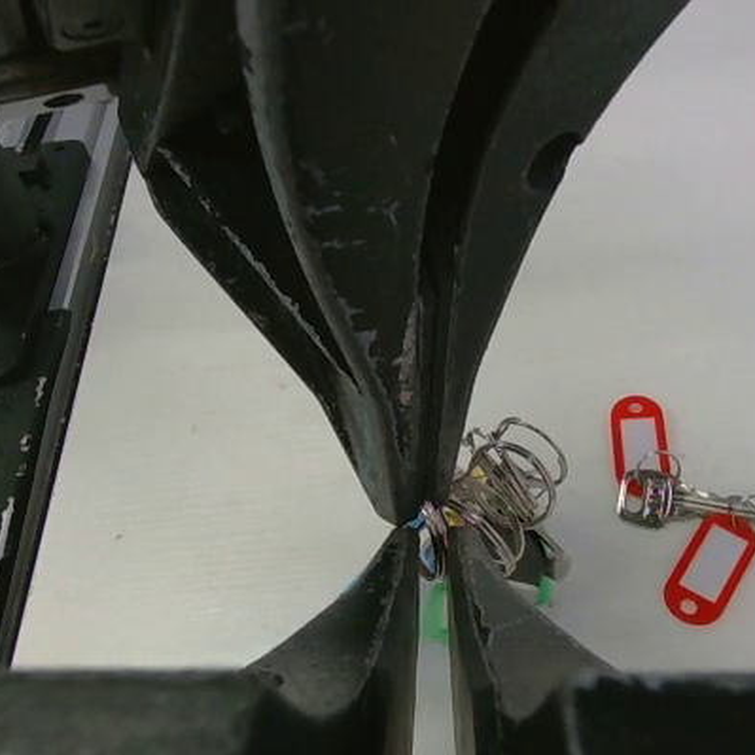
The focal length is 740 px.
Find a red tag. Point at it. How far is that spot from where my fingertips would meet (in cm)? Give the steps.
Where the fingertips would meet: pixel (433, 540), depth ≈ 14.9 cm
Red tag: pixel (718, 557), depth ≈ 27.5 cm
Ahead = object depth − fingertip depth = 27.5 − 14.9 = 12.6 cm
Right of the fingertips ≈ 10.5 cm
Down from the fingertips ≈ 2.1 cm
Straight-line distance = √(ahead² + right² + down²) = √(12.6² + 10.5² + 2.1²) = 16.5 cm
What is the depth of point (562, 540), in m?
0.286
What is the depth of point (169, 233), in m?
0.410
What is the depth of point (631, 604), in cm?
26.9
